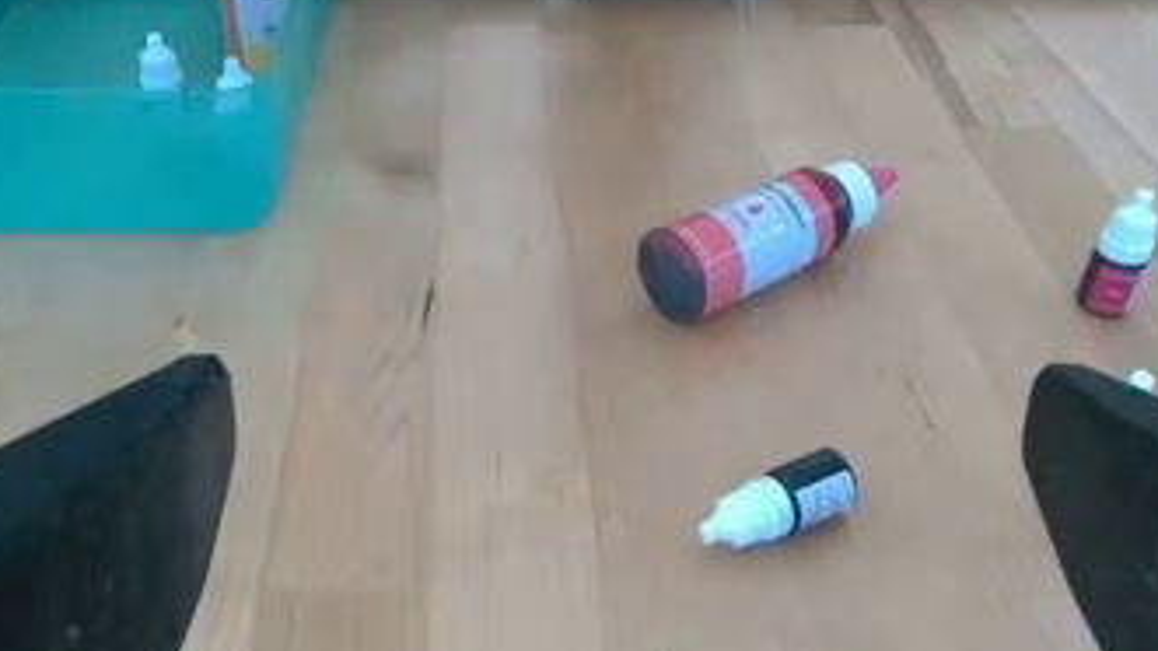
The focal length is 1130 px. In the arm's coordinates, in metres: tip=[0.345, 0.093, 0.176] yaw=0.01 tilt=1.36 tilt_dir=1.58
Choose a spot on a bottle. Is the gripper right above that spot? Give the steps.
Bottle: pixel (739, 243)
Going straight down, the gripper lands: below the picture
Error right in the picture ≈ 0.063 m
Error up in the picture ≈ 0.250 m
Picture right, in the arm's axes = (cos(yaw), sin(yaw)) = (cos(0.01), sin(0.01)) = (1.000, 0.010)
Picture up, in the arm's axes = (-sin(yaw), cos(yaw)) = (-0.010, 1.000)
Move = error right × picture right + error up × picture up = 0.063 × (1.000, 0.010) + 0.250 × (-0.010, 1.000) = (0.060, 0.251) m
Goal = tip + move = (0.345, 0.093) + (0.060, 0.251) = (0.405, 0.344) m
Distance to move = √(0.060² + 0.251²) = 0.258 m
Lined up (within 0.02 m)? 0.258 ≥ 0.02, so no
